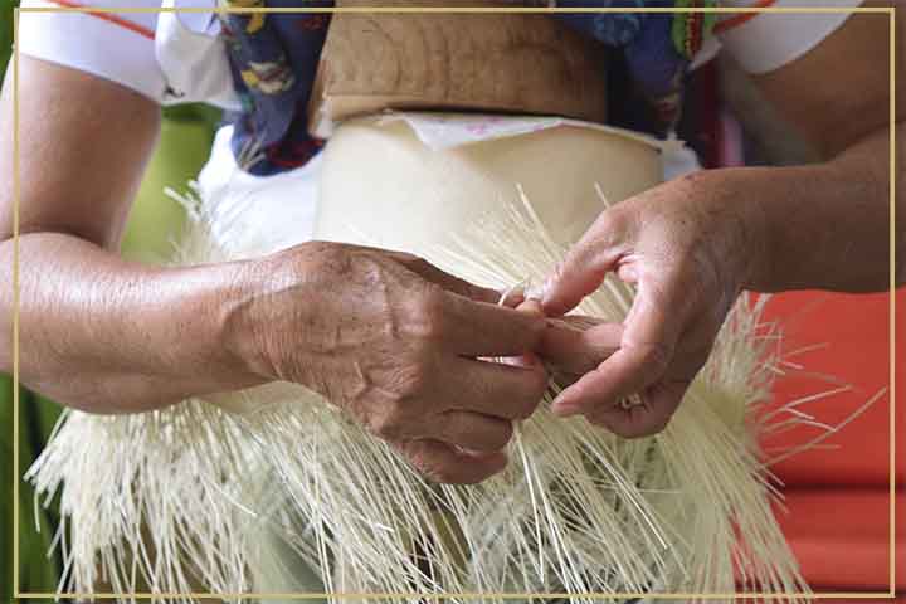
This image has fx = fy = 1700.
Q1. The bundle of straw fiber @ 407,519 — depth (inches)? No need to be exact.
A1. 33

